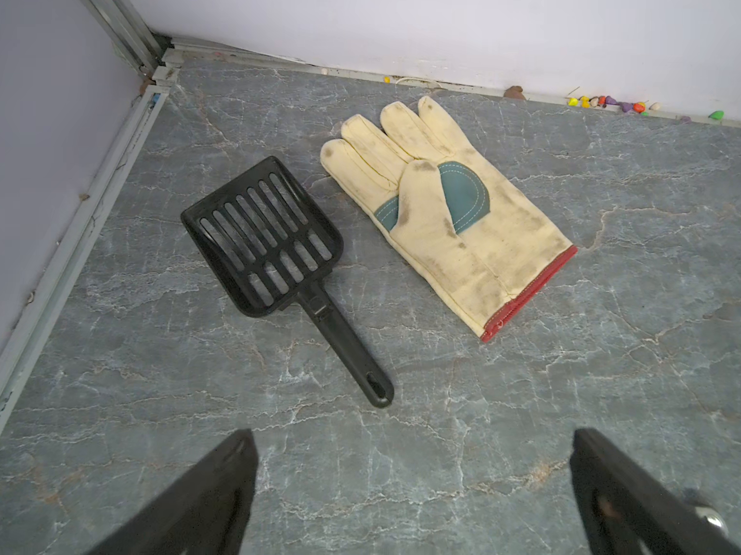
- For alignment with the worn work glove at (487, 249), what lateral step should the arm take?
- Right 7.4 cm.
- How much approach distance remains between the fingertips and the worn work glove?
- Approximately 21.6 cm.
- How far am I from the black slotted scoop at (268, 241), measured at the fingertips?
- Approximately 26.0 cm.
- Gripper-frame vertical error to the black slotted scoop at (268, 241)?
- Down 3.4 cm.
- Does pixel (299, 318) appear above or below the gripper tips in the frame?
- Above.
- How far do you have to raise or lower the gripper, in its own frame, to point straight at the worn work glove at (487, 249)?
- Down 4.0 cm.
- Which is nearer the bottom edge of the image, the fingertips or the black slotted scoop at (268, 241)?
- The fingertips.
